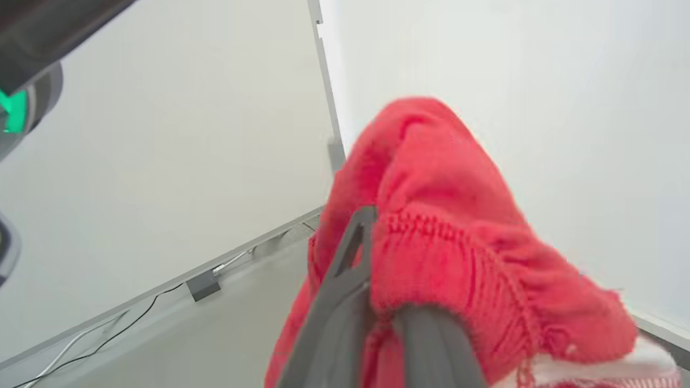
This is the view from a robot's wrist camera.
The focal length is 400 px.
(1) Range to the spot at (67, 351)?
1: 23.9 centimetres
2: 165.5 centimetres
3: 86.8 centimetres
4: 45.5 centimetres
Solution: 3
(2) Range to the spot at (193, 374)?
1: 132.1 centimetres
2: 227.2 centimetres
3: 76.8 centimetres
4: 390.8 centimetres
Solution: 3
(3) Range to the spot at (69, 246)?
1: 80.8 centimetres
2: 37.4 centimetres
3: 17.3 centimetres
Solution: 1
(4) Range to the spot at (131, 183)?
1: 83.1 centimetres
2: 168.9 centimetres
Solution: 1
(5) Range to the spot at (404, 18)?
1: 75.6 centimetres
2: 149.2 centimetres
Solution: 1
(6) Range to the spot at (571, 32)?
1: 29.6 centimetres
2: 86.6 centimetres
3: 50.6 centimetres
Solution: 3
